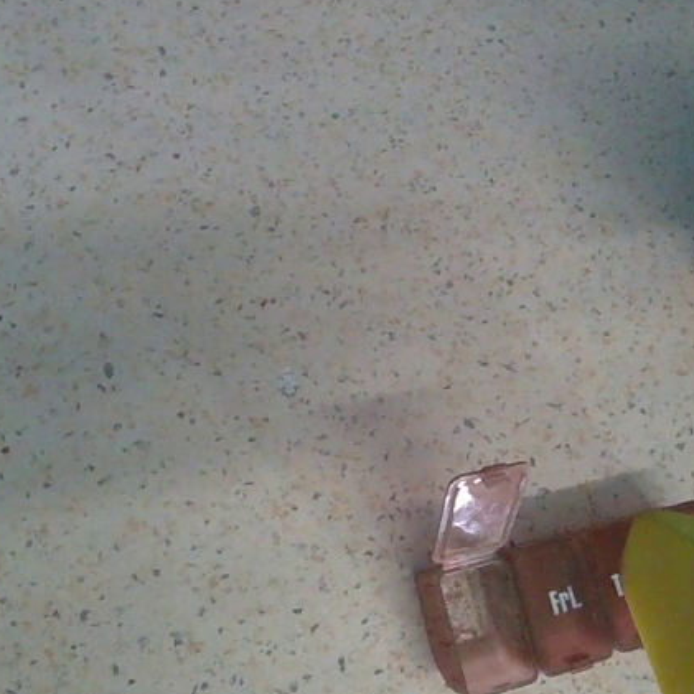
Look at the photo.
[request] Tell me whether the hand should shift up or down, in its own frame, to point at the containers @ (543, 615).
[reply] Down.
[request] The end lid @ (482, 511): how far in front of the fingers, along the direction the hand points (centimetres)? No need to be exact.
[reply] Roughly 8 cm.
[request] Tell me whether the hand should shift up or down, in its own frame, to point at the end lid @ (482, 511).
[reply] Down.
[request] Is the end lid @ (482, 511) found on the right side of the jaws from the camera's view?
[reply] Yep.
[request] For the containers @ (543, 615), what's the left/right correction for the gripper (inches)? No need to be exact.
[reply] Right: 3 in.
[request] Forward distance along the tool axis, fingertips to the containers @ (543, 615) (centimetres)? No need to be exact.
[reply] Roughly 7 cm.
